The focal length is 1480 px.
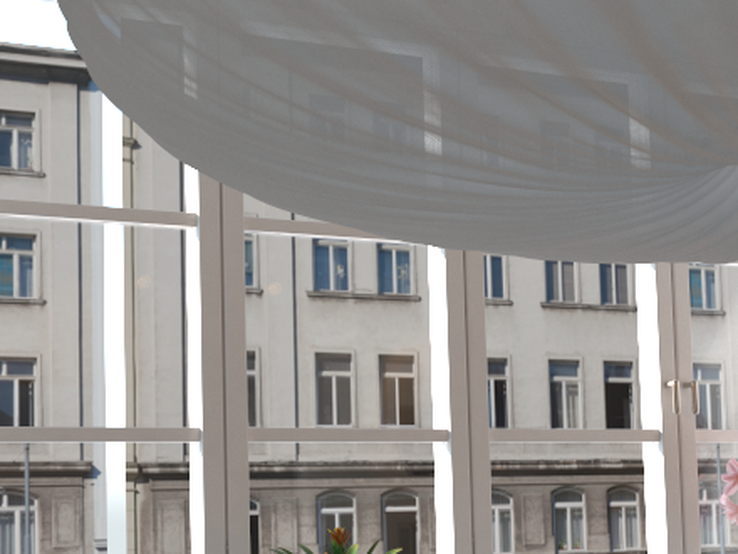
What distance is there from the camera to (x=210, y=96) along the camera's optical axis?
51.2 inches

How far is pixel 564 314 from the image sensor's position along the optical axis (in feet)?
175

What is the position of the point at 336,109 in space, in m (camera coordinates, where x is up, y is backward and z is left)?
(0.14, -1.25, 0.03)

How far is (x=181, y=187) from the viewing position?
55506 mm

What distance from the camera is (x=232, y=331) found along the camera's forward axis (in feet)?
12.1

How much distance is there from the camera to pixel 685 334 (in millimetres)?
4279

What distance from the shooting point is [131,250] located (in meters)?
55.3

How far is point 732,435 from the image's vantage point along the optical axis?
14.2 ft

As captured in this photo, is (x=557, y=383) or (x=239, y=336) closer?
(x=239, y=336)

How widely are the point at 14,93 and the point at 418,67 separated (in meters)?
58.9

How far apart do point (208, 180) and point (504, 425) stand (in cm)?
4976

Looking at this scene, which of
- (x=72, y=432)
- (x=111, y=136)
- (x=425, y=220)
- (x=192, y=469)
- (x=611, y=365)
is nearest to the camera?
(x=425, y=220)

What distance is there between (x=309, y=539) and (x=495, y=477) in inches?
278

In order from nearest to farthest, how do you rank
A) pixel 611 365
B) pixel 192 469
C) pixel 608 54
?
pixel 608 54, pixel 192 469, pixel 611 365

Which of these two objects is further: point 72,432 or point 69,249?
point 69,249

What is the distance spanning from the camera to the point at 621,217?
1541 mm

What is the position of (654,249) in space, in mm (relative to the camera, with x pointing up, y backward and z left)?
(31, -1713, -330)

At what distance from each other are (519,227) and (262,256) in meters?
53.6

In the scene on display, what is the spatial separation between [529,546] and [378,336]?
30.7 feet

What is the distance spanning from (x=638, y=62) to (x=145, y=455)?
54.0 meters

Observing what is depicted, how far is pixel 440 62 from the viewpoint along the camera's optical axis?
3.73 ft

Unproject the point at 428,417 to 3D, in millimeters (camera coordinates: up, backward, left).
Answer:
(-5069, -53341, -2155)

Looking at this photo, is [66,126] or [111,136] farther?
[66,126]
